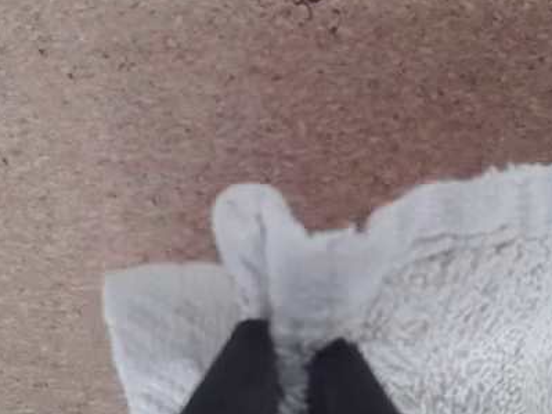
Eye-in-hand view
Input: what is distance of the spot at 42,194 to the camera
Measure in inches.
Output: 5.3
Input: From this vantage point, how far off is the spot at 276,151 (inches)?
Output: 5.2
Input: Give me the depth of the spot at 359,146. Measure in inches.
Output: 5.2
Input: How far does the spot at 360,72 lie from the point of view of this shot (inches)?
Output: 5.1
Input: Looking at this photo, what's the depth of the spot at 50,50 (inches)?
Output: 5.1
Input: How far away does the spot at 39,63 sit from the point where this was shot (inches)?
Output: 5.1
Input: Estimate depth: the spot at 349,207. Measure in inches.
Output: 5.3
